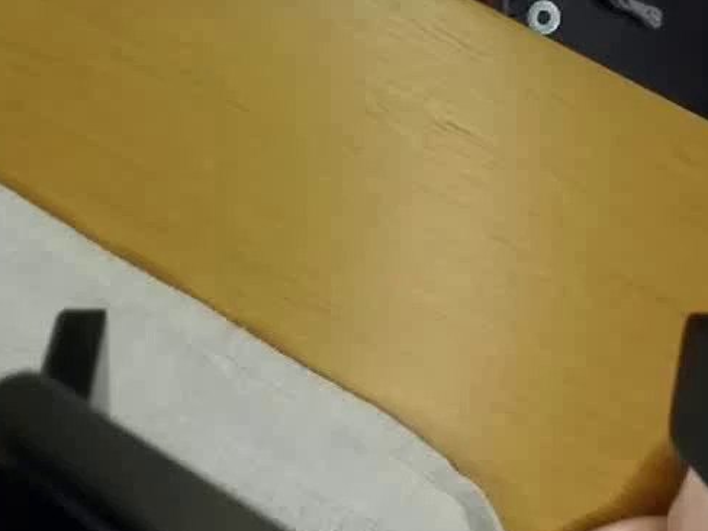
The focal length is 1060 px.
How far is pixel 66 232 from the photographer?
41.1cm

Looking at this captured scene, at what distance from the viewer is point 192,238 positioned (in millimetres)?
426

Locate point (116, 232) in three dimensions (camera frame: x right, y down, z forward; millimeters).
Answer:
(-95, -13, 417)

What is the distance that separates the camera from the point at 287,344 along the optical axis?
44.3cm

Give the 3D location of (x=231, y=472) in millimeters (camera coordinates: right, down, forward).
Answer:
(-51, 85, 442)

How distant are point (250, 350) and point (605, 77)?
0.615 ft

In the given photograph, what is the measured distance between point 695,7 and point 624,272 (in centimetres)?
23.4

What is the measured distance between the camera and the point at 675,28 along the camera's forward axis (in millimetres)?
636

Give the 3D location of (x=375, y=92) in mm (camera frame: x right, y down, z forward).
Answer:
(8, -71, 437)

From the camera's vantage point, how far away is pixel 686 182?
0.48 m

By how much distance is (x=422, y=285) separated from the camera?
455mm

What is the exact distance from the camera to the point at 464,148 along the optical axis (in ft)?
1.48

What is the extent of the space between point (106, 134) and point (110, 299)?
0.218 ft

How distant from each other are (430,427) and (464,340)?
0.130 feet

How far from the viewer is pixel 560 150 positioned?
46.2cm

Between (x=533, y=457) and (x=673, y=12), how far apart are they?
0.967ft

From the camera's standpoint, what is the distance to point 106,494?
0.321 feet

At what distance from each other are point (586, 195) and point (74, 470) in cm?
38.7
